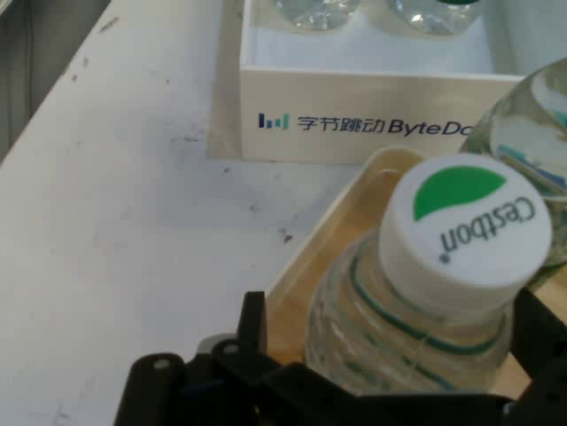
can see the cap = Yes.
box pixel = [372, 120]
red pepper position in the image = Red pepper not visible.
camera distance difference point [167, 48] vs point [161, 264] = 83 millimetres.
